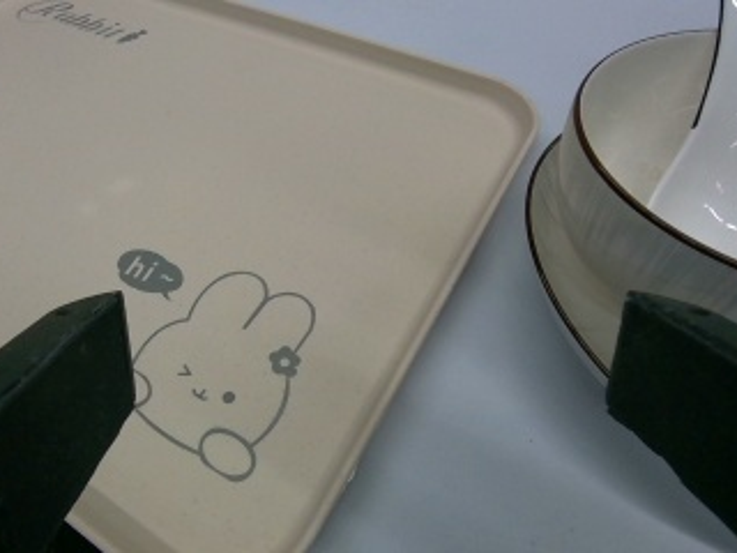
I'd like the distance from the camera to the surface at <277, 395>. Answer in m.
0.173 meters.
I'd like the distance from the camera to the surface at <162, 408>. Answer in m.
0.168 meters.
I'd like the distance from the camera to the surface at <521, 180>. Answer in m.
0.240 meters.
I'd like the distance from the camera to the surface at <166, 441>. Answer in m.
0.162 meters.
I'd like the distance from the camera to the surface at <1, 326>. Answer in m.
0.183 meters.
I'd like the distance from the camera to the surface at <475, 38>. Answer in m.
0.309 meters.
